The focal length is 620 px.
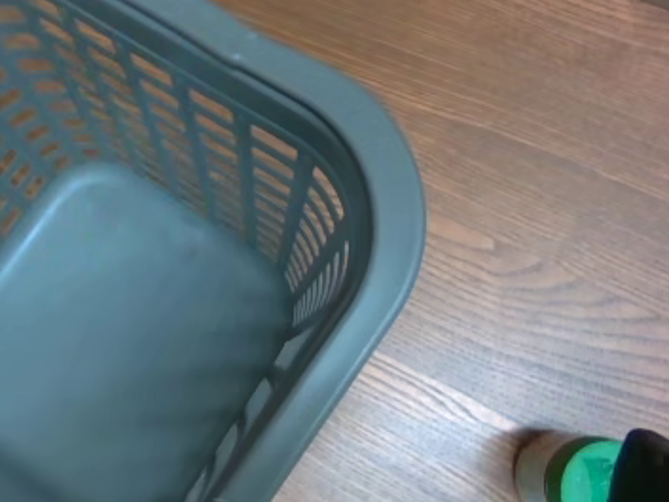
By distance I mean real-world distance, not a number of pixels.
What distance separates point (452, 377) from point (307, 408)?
0.994 feet

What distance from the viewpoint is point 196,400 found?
17.93 inches

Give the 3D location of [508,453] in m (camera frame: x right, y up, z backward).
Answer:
(0.128, -0.152, -0.485)

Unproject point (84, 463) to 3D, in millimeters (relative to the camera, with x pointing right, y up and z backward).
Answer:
(-188, -160, -440)

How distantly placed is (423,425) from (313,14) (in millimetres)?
367

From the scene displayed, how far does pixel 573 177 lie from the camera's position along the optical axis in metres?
0.539

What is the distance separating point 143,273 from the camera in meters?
0.477

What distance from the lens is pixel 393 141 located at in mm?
235

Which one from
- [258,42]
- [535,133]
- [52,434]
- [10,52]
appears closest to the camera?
[258,42]

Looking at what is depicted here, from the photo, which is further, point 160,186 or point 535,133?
point 535,133

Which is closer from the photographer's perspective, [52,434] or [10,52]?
[10,52]

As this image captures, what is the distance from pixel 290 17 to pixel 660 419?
444 millimetres

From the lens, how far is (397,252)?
0.742 feet

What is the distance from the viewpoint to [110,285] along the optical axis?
0.472 meters

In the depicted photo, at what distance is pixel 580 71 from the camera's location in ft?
1.842

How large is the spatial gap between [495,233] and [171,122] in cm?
29.4

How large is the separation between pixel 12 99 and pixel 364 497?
0.379 meters

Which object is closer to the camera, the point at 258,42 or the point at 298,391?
the point at 298,391

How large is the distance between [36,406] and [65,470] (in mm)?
54

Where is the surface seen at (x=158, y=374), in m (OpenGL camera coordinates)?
(-0.136, -0.095, -0.459)

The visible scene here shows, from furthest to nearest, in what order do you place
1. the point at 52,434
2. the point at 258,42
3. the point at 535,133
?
the point at 535,133 > the point at 52,434 > the point at 258,42

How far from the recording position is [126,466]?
44.1 centimetres

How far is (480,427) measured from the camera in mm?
488
